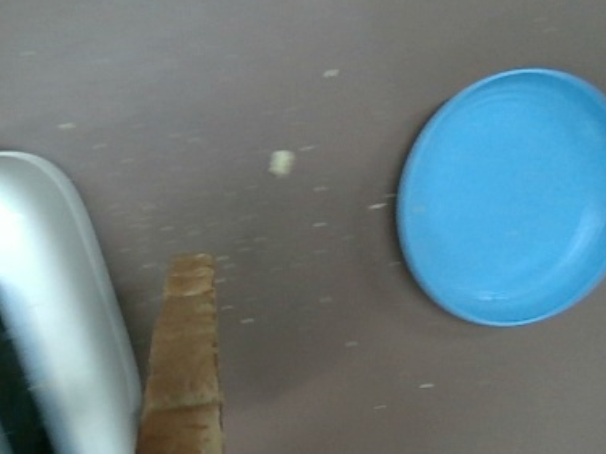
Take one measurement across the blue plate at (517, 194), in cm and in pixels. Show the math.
Real size ~ 19.8 cm
Edges: (517, 70), (517, 323)
Size in pixels = 323 - 70 = 253 px
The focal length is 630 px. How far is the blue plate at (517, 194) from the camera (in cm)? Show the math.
Depth = focal length * real size / size in pixels = 630 * 19.8 / 253 = 49.3 cm
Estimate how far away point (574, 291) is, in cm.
50.9
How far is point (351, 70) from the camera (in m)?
0.465
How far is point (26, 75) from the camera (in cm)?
43.2
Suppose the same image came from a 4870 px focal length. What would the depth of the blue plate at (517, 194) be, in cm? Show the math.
Depth = focal length * real size / size in pixels = 4870 * 19.8 / 253 = 381.1 cm
